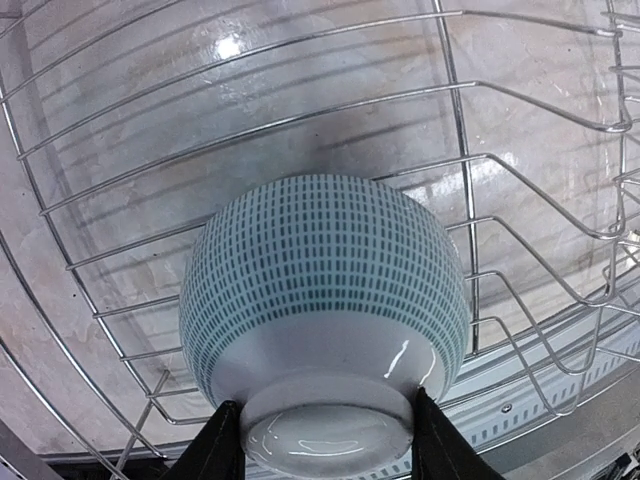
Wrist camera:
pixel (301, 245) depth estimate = 9.2 cm.
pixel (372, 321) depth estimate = 8.6 cm.
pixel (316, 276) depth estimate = 8.9 cm.
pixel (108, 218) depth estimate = 16.3 cm.
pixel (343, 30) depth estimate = 13.8 cm.
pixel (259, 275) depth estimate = 9.2 cm.
